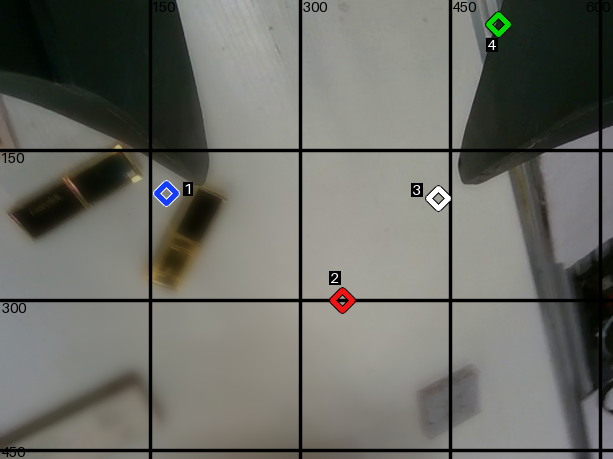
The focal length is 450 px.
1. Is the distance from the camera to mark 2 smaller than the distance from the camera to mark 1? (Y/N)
N
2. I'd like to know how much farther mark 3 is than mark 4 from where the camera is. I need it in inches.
10.8 in
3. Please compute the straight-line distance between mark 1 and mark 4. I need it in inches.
9.4 in
